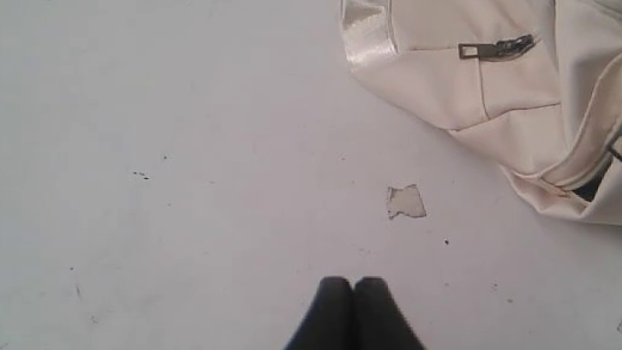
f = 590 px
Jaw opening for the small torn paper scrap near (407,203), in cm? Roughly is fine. around 2 centimetres
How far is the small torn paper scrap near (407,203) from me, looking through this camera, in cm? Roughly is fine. around 32 centimetres
